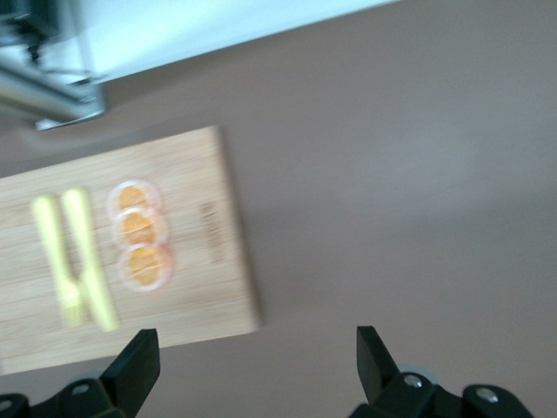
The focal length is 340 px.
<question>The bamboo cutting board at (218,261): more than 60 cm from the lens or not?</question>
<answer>No</answer>
